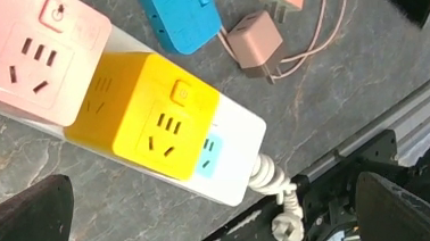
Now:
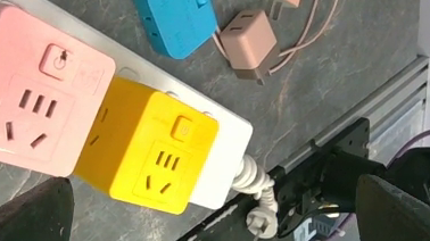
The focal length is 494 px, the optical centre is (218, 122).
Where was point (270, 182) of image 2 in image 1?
[291, 185]
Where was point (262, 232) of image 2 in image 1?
[287, 238]
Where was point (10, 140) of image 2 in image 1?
[14, 83]
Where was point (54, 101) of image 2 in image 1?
[54, 51]
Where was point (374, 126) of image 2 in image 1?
[402, 140]
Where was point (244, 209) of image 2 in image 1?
[268, 216]
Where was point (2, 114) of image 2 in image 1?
[6, 57]
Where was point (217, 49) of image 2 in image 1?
[225, 49]
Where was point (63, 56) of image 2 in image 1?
[60, 9]
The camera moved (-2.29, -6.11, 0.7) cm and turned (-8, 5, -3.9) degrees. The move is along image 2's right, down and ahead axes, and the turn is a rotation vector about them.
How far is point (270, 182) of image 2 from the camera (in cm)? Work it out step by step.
In image 1: (291, 185)
Lens distortion: small
Without the rotation = (291, 185) rotated by (8, -5, 3.9) degrees = (245, 119)
Shift in y = 119 − 182 = -63 px
Pixels from centre = 119 − 122 = -3 px
Depth = (focal length × move down − pixels from centre × move ahead) ÷ shift = (494 × (-6.11) − (-3) × 0.7) ÷ (-63) = (-3018.34 − (-2.1)) ÷ (-63) = -3016.24 ÷ (-63) = 47.9 cm
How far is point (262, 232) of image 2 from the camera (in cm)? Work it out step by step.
In image 1: (287, 238)
Lens distortion: small
Without the rotation = (287, 238) rotated by (8, -5, 3.9) degrees = (237, 169)
Shift in y = 169 − 232 = -63 px
Pixels from centre = 169 − 122 = 47 px
Depth = (focal length × move down − pixels from centre × move ahead) ÷ shift = (494 × (-6.11) − 47 × 0.7) ÷ (-63) = (-3018.34 − 32.9) ÷ (-63) = -3051.24 ÷ (-63) = 48.4 cm
